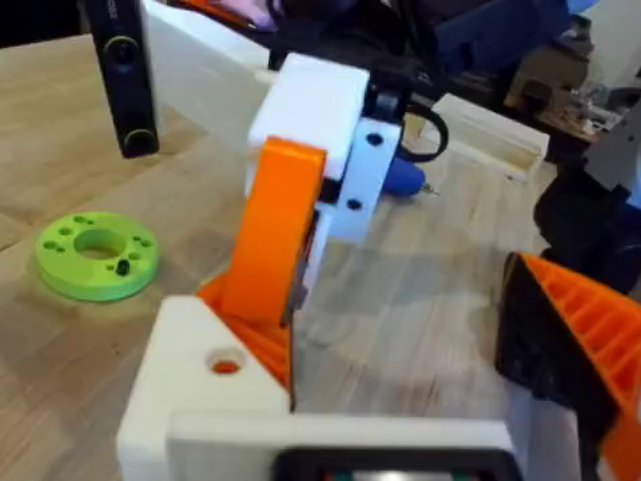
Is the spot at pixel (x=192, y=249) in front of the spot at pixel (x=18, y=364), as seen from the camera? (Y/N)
N.
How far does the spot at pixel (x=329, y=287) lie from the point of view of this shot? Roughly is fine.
I'd say 438 millimeters.
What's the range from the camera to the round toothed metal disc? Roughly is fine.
I don't see any round toothed metal disc in this image.
